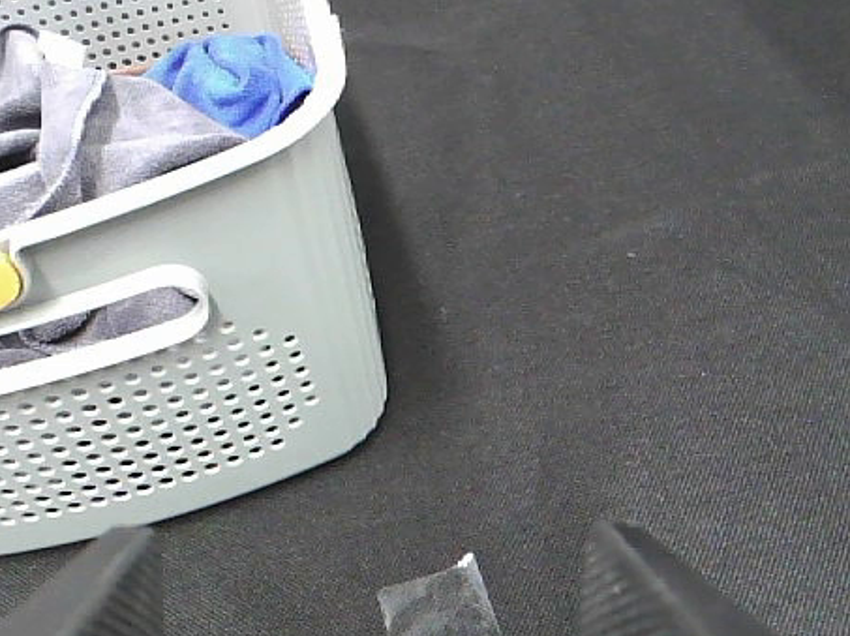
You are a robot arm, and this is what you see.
- How far must I translate sideways so my jaws align with the grey perforated basket located at (130,409)? Give it in cm.
= left: 9.3
- Is the fingertip distance to the towel located at (17,147) shorter than 20 cm? Answer yes or no.
= no
- I need to know whether the small bright blue cloth located at (231,79) is less than 80 cm from the hand's fingertips. Answer yes or no.
= yes
- if the hand moves 54 cm straight ahead, does it still fall short of the grey perforated basket located at (130,409)
Answer yes or no.
= no
